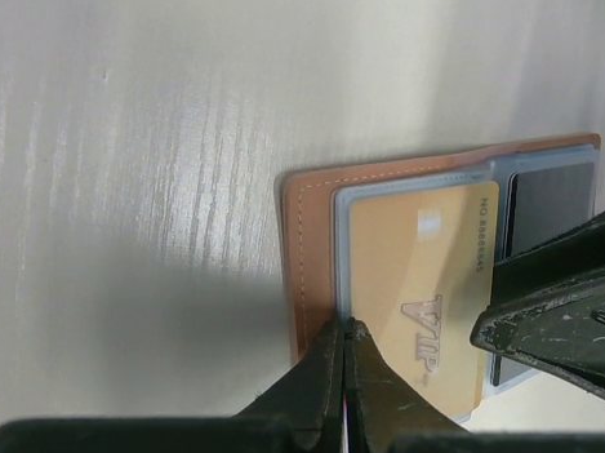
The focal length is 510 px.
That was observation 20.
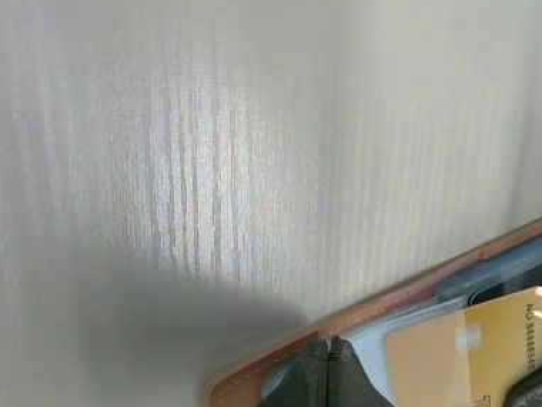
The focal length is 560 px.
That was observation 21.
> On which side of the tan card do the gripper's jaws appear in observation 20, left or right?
Left
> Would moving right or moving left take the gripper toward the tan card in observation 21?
Right
